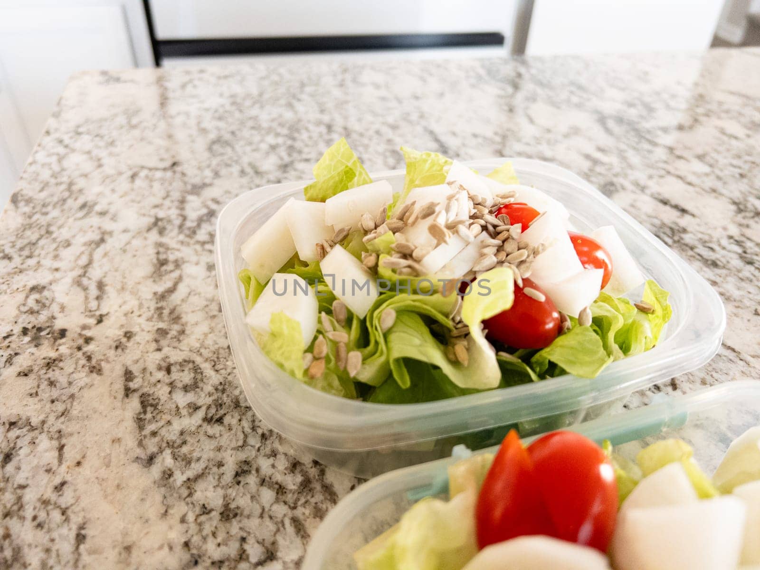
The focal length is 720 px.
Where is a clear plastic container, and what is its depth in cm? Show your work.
Position in the image: (474, 413)
Opposite edges: (242, 375), (721, 318)
Size in pixels = sqrt((721 - 242)**2 + (375 - 318)**2) = 482 px
Real size ~ 14.1 cm
Depth = focal length * real size / size in pixels = 720 * 14.1 / 482 = 21.1 cm
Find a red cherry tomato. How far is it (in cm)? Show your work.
Position in the image: (576, 488)
Opposite edges: (553, 433), (602, 550)
Size in pixels = sqrt((602 - 553)**2 + (550 - 433)**2) = 127 px
Real size ~ 3.1 cm
Depth = focal length * real size / size in pixels = 720 * 3.1 / 127 = 17.6 cm
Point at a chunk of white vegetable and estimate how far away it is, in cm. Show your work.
Position in the image: (270, 245)
Opposite edges: (254, 277), (292, 198)
Size in pixels = sqrt((292 - 254)**2 + (277 - 198)**2) = 88 px
Real size ~ 2.9 cm
Depth = focal length * real size / size in pixels = 720 * 2.9 / 88 = 23.7 cm
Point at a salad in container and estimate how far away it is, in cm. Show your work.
Position in the image: (447, 306)
Opposite edges: (223, 306), (720, 306)
Size in pixels = 720 - 223 = 497 px
Real size ~ 15.3 cm
Depth = focal length * real size / size in pixels = 720 * 15.3 / 497 = 22.2 cm
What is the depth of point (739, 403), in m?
0.215
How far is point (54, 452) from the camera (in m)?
0.223
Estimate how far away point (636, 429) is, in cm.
20.5
